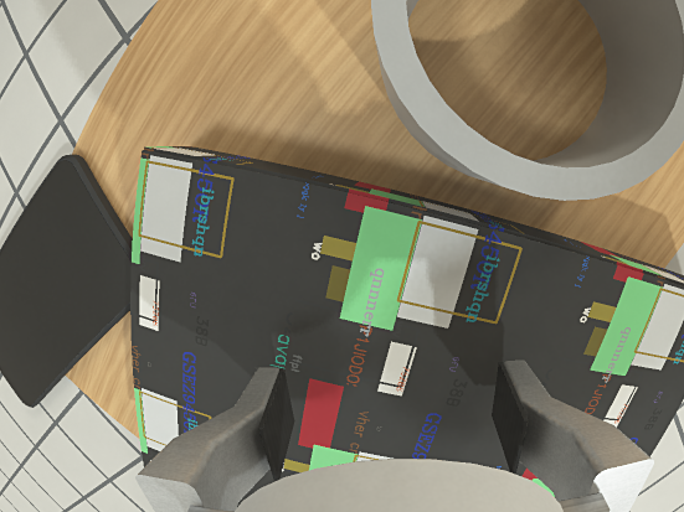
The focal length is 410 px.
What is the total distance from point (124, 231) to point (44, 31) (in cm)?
11.1

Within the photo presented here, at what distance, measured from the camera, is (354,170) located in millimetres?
139

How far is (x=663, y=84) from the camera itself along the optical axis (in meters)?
0.082

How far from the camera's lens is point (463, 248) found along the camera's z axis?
10.9 centimetres

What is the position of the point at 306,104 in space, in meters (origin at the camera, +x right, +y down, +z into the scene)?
(-0.013, -0.052, 0.136)

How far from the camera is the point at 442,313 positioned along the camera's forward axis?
11.5 cm

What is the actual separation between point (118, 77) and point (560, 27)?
17.1cm

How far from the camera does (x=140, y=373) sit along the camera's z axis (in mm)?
135

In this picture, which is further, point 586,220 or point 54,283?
point 54,283

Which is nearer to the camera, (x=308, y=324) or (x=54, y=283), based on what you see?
(x=308, y=324)

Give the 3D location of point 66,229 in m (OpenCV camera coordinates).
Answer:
(-0.121, -0.012, 0.151)

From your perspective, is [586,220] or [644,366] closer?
[644,366]

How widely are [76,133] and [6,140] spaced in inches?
2.18

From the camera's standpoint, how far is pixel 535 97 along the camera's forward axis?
124 mm

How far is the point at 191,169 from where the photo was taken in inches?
4.48

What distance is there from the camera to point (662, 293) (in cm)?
10.4

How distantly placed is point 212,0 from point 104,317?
0.136 metres
